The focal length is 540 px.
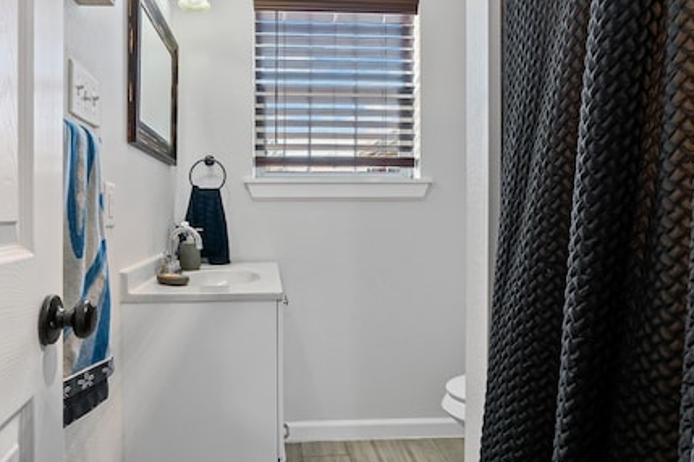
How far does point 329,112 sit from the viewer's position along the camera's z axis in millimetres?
2642

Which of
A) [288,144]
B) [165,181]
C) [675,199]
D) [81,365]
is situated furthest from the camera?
[288,144]

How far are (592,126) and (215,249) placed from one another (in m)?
2.08

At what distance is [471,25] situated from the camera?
91cm

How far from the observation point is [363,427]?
262 centimetres

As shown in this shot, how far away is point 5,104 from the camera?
0.57 meters

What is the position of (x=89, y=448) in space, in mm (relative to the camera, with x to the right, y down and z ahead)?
(-613, 518, 1229)

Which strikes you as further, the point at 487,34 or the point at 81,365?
the point at 81,365

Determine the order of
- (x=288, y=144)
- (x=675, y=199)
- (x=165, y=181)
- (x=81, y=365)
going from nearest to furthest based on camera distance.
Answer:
(x=675, y=199) → (x=81, y=365) → (x=165, y=181) → (x=288, y=144)

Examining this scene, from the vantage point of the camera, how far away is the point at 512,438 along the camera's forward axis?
1.89 feet

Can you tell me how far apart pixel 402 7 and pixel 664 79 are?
7.92ft

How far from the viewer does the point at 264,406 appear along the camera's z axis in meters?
1.62

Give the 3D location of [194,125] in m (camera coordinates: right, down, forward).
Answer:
(-0.72, -0.50, 2.49)

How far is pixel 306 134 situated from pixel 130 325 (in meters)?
1.40

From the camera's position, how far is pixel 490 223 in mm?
849

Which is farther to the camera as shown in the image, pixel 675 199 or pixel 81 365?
pixel 81 365

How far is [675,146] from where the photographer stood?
1.43 ft

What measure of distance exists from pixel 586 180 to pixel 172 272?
1.73m

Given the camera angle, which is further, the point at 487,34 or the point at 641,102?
the point at 487,34

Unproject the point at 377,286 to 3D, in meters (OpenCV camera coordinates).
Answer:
(0.14, 0.27, 2.66)

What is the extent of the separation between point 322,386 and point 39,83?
2.18m

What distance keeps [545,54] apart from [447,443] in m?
2.32

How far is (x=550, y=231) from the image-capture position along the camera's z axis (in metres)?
0.57
